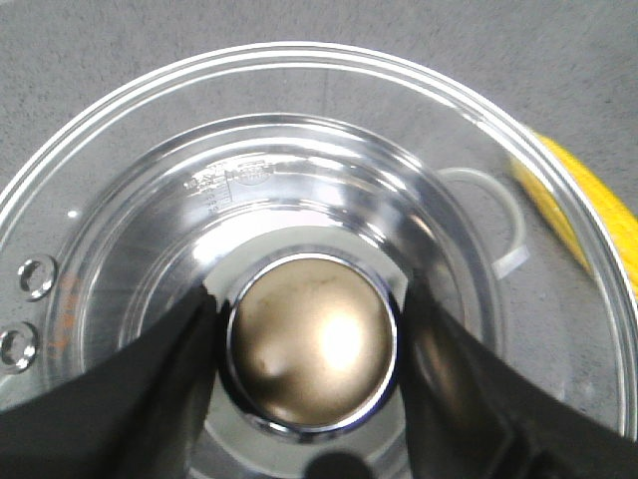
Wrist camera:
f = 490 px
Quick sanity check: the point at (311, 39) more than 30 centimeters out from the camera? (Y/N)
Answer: Y
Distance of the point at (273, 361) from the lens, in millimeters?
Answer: 108 millimeters
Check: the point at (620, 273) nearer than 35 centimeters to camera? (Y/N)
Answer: Y
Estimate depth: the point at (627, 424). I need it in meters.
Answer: 0.157 meters
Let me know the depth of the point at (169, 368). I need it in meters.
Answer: 0.084 meters
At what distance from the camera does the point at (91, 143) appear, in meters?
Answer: 0.187 meters
